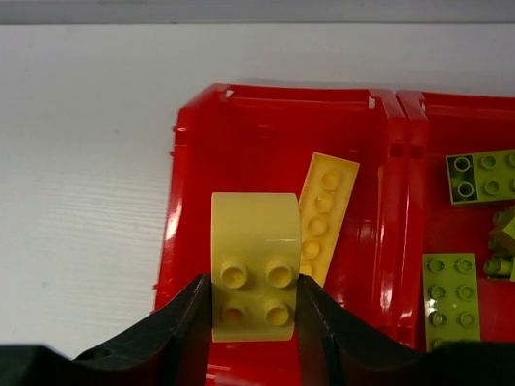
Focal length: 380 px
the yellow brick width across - 31 mm
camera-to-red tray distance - 254 mm
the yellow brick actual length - 56 mm
